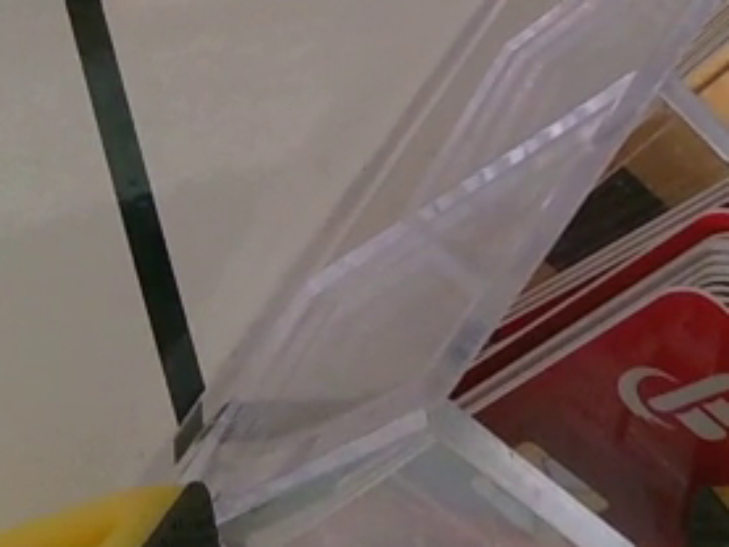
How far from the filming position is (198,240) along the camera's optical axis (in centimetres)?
12.0

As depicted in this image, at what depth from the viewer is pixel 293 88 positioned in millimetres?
127

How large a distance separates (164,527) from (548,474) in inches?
1.30

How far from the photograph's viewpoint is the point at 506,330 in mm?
93

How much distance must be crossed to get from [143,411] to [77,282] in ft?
0.051

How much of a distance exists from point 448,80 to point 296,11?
2.2 cm

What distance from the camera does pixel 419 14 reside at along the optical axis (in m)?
0.136

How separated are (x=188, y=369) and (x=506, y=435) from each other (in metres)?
0.042

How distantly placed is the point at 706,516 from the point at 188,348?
0.191 ft

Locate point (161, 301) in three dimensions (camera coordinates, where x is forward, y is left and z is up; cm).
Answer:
(11.7, 2.2, -0.3)

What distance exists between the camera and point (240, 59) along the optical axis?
0.407 ft

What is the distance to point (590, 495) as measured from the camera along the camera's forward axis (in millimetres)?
94

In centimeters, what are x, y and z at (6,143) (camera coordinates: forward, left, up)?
(11.2, 3.8, 1.4)

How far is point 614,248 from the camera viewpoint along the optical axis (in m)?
0.089

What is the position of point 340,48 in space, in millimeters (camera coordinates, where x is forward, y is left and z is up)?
(130, 3, 28)

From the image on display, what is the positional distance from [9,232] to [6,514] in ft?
0.093

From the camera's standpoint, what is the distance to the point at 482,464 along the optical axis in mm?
87

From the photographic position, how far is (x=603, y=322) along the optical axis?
0.085 m
